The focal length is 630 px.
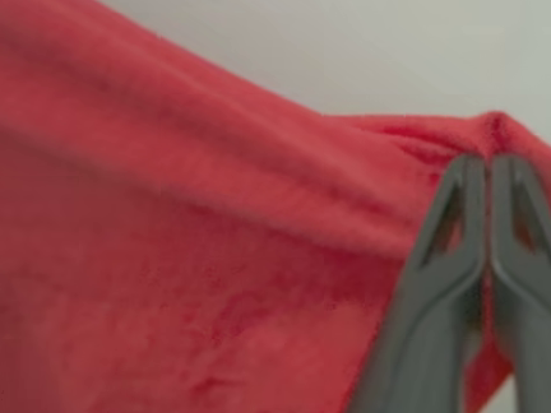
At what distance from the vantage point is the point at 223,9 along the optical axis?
0.251 meters

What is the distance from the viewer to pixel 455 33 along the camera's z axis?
222mm

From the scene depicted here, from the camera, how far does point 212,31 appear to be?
25.6cm

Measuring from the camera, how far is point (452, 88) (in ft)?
0.763
